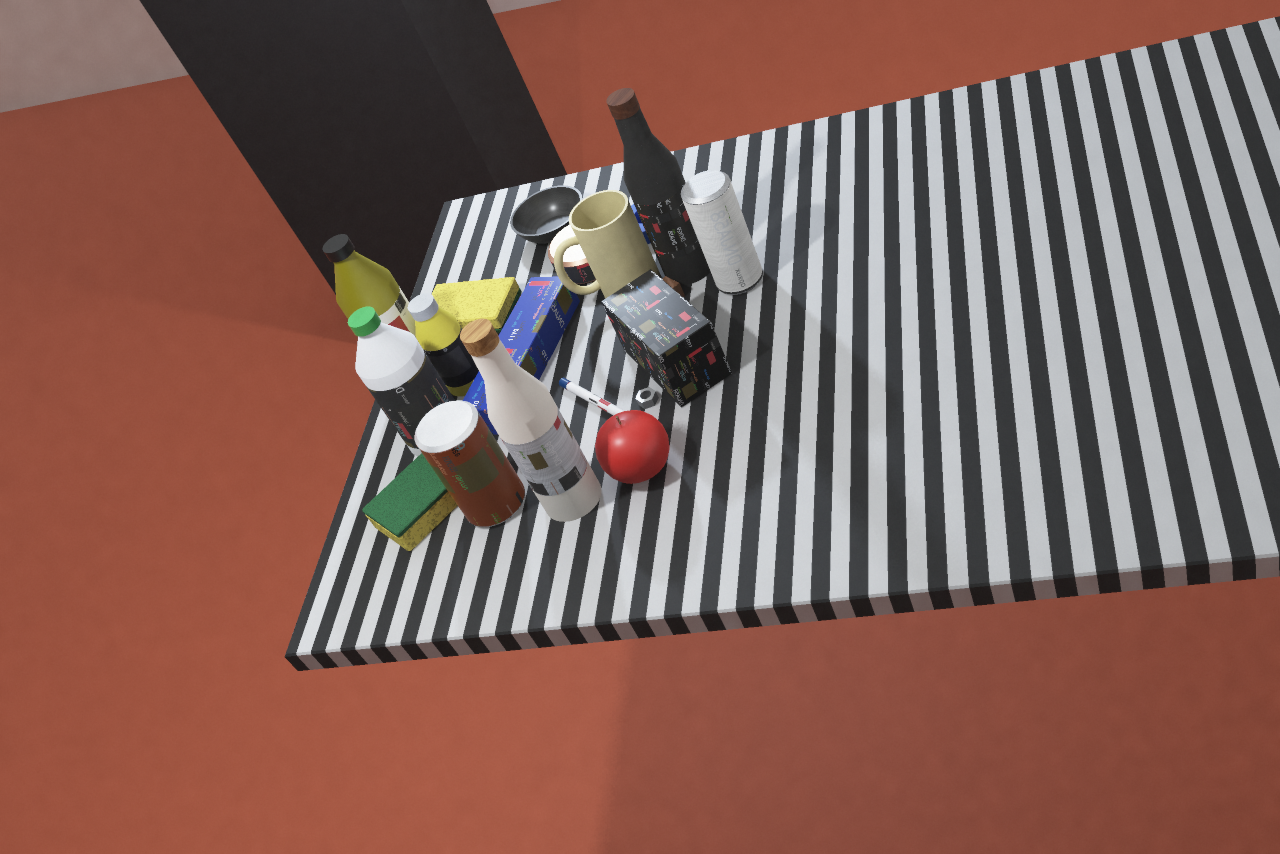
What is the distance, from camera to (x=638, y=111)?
1.325 m

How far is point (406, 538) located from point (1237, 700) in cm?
120.7

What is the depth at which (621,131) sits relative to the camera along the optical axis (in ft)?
4.383

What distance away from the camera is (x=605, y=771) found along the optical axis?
2080mm

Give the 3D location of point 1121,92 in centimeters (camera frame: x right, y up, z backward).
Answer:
(52.6, 36.5, -142.6)

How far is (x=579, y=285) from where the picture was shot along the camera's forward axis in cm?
152.2

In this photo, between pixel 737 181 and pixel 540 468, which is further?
pixel 737 181

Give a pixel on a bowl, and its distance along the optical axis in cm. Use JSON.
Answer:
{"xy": [545, 213], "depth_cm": 163.3}

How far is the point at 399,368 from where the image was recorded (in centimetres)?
131.8

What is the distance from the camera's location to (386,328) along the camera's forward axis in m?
1.320

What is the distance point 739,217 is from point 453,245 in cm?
46.7

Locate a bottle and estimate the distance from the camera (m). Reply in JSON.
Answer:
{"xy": [532, 428], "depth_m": 1.180}

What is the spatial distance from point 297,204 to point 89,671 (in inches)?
41.62

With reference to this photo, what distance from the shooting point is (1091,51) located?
2928 mm

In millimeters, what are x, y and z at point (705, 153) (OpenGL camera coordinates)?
(81, 339, -1620)

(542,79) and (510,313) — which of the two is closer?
(510,313)

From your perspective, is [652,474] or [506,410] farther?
[652,474]

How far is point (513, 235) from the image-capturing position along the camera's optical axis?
164.0 centimetres

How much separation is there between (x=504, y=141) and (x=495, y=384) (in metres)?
1.719
